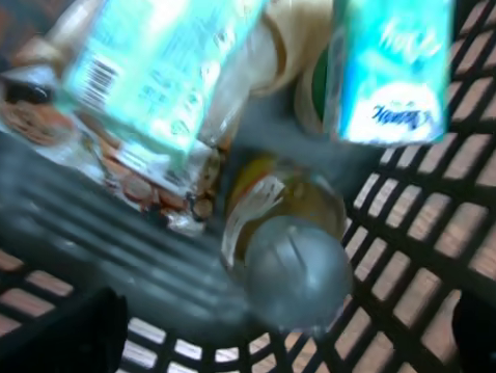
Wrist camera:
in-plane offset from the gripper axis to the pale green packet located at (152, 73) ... Left 3.1 inches, then up 1.7 inches.
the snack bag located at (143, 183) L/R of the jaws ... Left.
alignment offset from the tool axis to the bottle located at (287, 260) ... Right 0.2 inches, then up 0.2 inches.
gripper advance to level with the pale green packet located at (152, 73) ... 6.0 inches.
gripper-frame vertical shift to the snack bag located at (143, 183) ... Down 1.4 inches.
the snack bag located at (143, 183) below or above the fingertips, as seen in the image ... Above.
